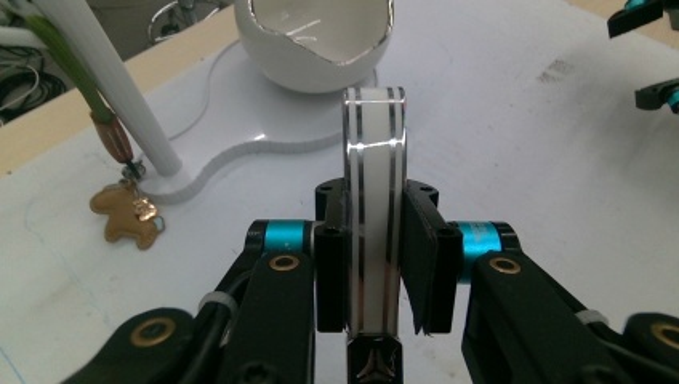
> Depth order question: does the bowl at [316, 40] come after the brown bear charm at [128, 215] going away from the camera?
yes
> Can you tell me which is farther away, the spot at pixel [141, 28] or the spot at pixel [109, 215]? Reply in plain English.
The spot at pixel [141, 28] is deeper.
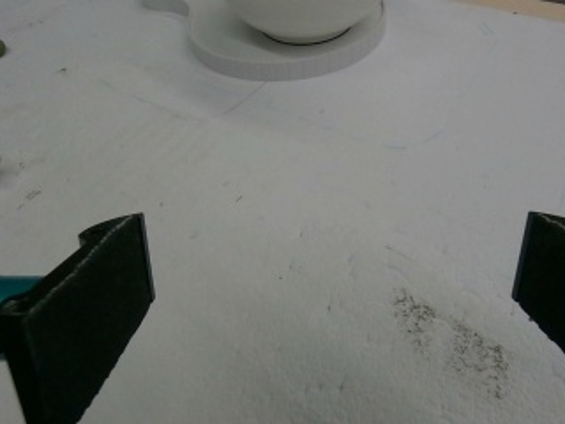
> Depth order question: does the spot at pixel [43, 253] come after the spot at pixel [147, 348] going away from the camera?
yes
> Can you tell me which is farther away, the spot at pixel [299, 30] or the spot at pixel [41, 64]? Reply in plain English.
The spot at pixel [41, 64] is deeper.
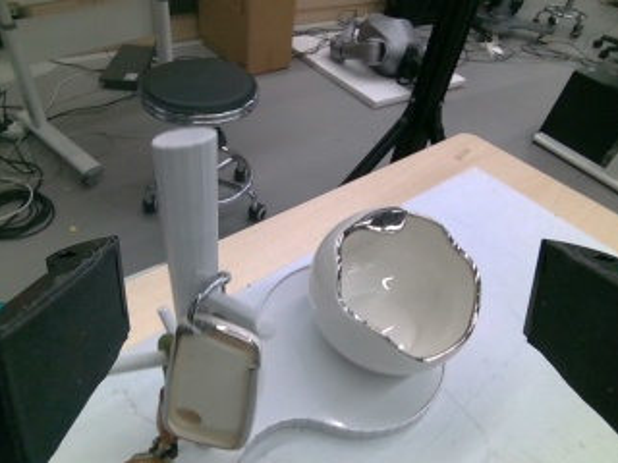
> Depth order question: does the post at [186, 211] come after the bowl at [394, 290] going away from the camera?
no
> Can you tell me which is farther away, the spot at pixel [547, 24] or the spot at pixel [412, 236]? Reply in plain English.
The spot at pixel [547, 24] is deeper.
